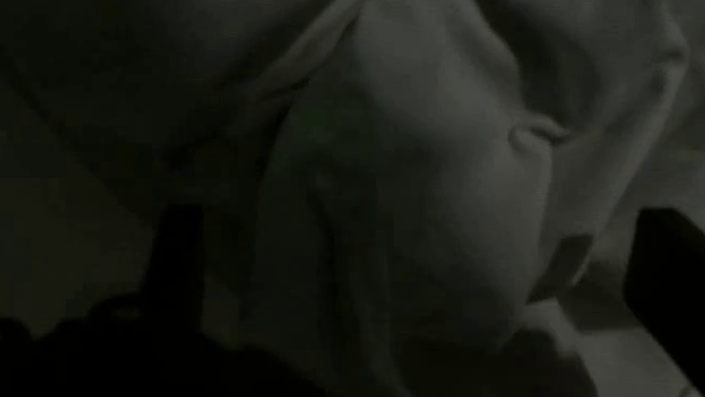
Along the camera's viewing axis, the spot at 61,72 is 23 centimeters out.
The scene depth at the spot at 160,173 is 26 centimeters.
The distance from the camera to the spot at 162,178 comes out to 26 centimeters.
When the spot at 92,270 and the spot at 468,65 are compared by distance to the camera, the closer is the spot at 468,65.
